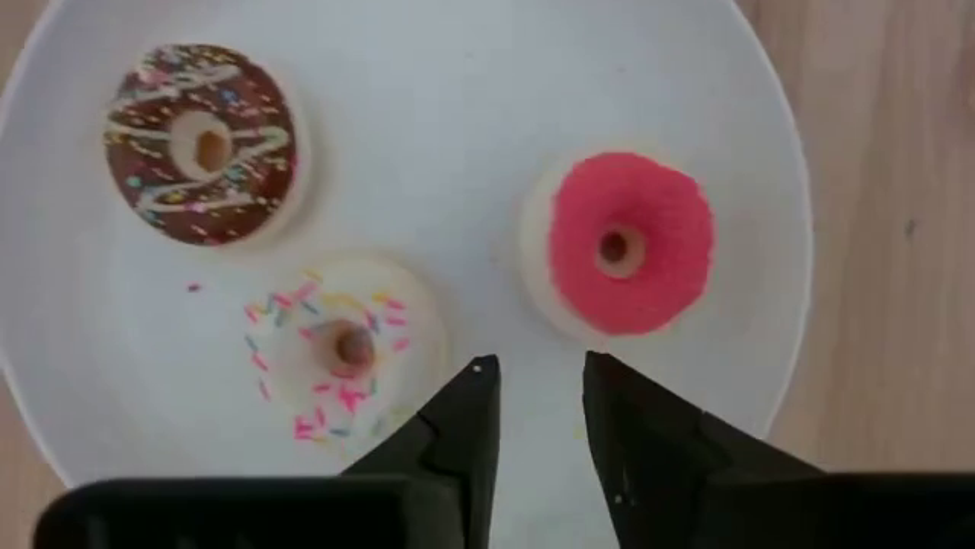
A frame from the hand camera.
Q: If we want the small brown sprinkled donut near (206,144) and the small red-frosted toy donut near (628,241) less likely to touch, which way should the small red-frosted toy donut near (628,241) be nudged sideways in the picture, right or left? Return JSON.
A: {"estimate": "right"}
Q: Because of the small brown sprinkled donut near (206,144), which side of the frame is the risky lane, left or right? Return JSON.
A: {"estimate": "left"}
